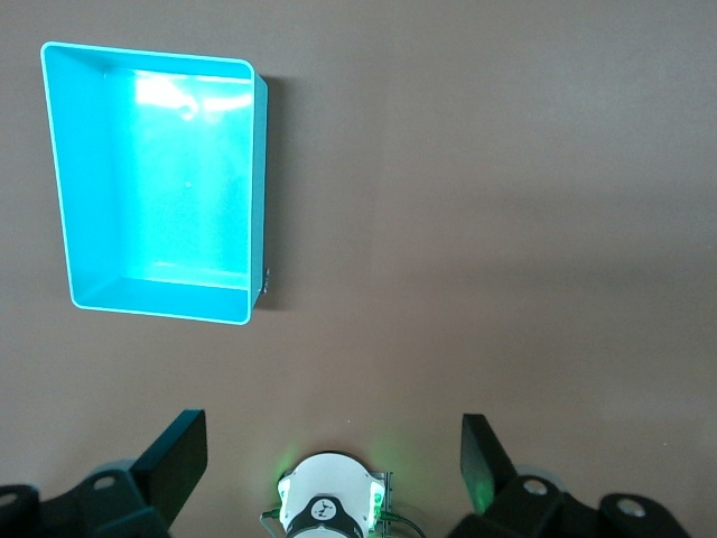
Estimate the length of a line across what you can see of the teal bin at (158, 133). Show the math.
True span ≈ 24.9 cm
Edge pixels: (57, 181), (263, 185)
Span in the image = √((263 − 57)² + (185 − 181)²) = 206 px
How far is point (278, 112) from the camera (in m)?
0.585
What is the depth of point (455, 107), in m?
0.577
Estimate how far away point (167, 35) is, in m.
0.560
